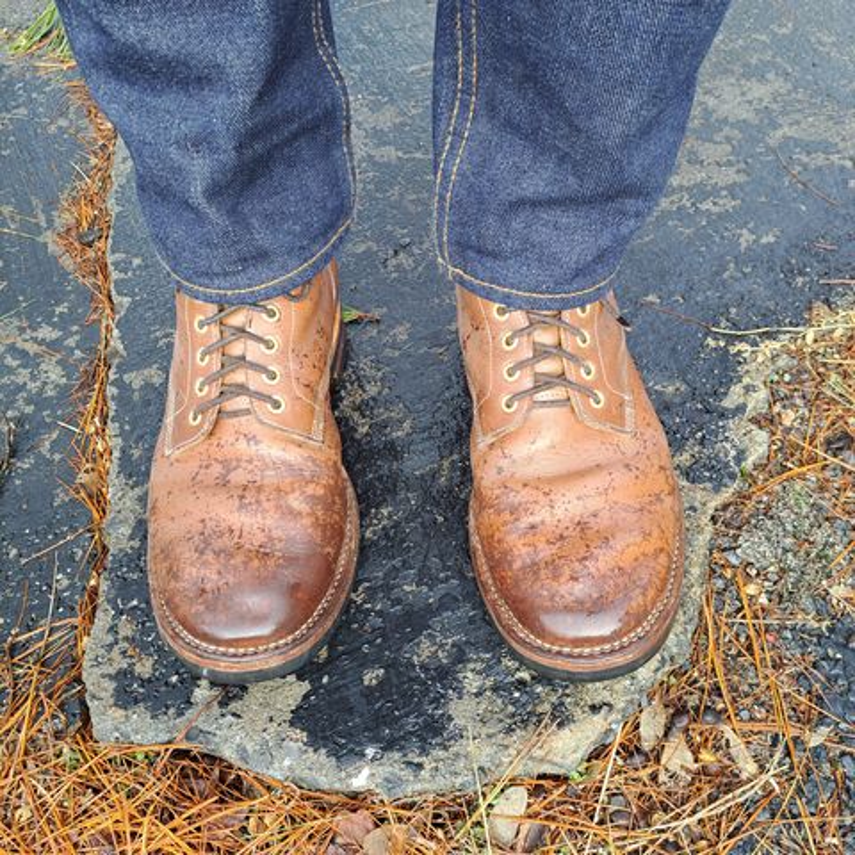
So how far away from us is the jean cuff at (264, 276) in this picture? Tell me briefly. About 73.6 cm from the camera.
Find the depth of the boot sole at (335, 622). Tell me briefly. Roughly 75.2 cm from the viewpoint.
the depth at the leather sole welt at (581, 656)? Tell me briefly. Roughly 71.7 cm from the viewpoint.
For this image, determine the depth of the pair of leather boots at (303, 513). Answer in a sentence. I'd estimate 74.2 cm.
